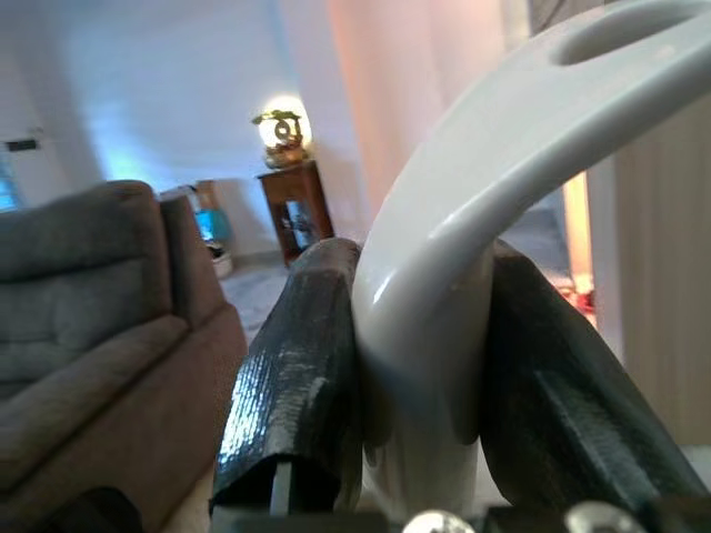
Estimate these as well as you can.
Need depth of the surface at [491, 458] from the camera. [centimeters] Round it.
7 cm.
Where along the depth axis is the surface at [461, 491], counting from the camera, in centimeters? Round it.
8 cm.
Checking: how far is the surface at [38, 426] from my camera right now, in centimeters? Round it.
86 cm.
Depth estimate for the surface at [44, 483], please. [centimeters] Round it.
85 cm.
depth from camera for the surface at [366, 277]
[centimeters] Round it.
6 cm.
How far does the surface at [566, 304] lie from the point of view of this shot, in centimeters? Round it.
6 cm.
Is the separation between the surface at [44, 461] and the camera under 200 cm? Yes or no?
Yes.
